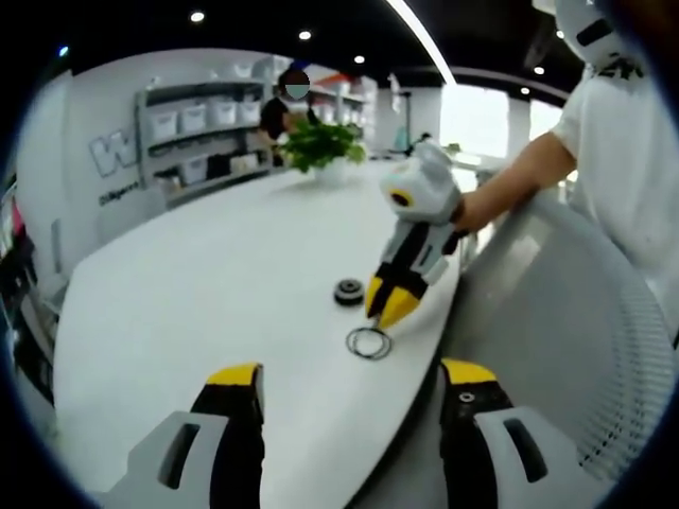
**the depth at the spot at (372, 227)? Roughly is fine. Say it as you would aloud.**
fifty-three centimetres

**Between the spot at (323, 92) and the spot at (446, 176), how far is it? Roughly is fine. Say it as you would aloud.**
three hundred forty centimetres

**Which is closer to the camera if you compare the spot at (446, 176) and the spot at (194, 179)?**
the spot at (446, 176)

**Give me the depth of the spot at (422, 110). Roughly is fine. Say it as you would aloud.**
four hundred twelve centimetres

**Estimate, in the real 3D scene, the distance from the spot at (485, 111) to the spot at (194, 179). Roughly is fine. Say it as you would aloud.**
five hundred thirty centimetres

